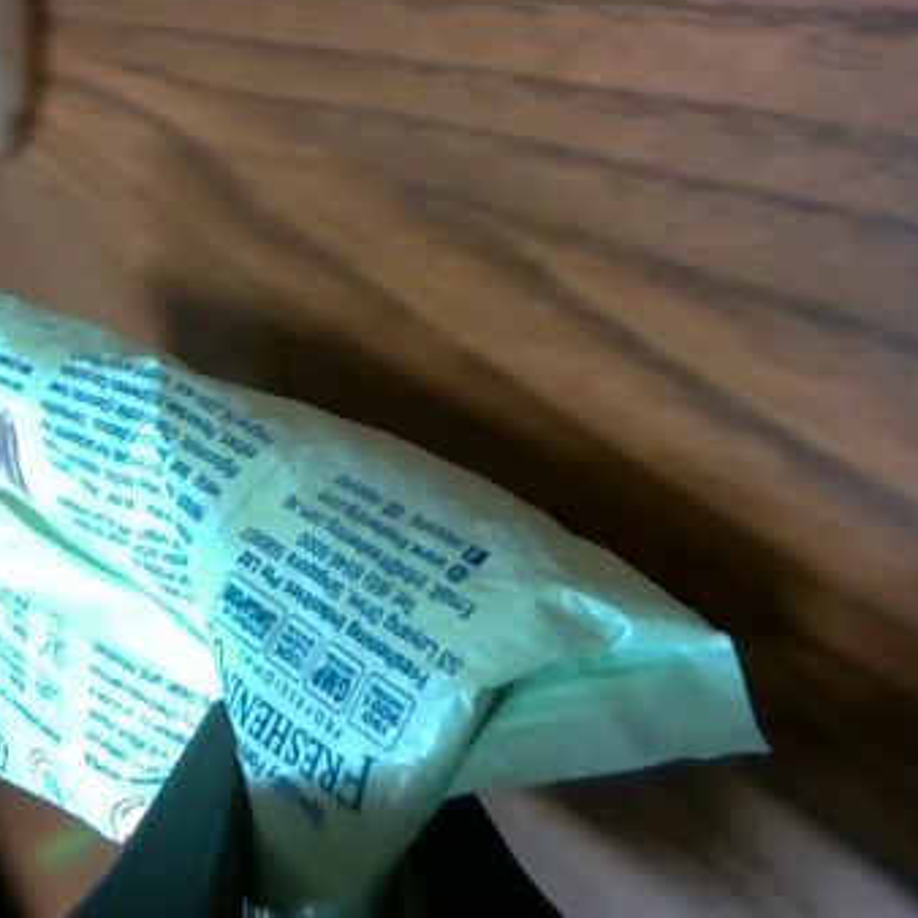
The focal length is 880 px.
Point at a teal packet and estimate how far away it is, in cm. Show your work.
Pixel: (240, 552)
Endpoints: (255, 829), (400, 442)
Size in the image = sqrt((400 - 255)^2 + (829 - 442)^2) = 413 px
Physical size ≈ 3.7 cm
Distance from the camera = focal length * physical size / size in the image = 880 * 3.7 / 413 = 7.9 cm
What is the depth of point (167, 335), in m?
0.160
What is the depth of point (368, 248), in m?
0.112
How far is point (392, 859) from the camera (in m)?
0.068
